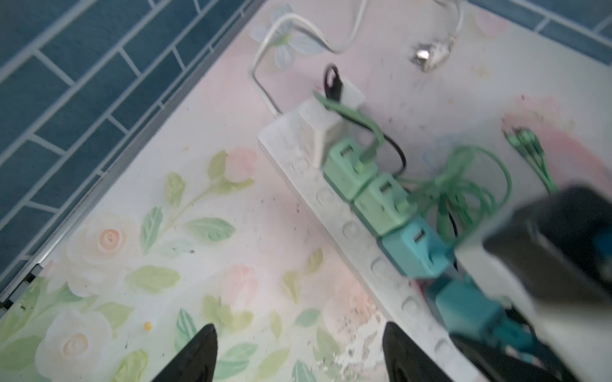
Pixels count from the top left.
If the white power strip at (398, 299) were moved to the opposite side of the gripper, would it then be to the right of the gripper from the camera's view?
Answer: No
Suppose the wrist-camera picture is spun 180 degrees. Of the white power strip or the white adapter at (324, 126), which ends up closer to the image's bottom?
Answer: The white adapter
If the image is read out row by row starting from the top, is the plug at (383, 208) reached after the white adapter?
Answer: Yes
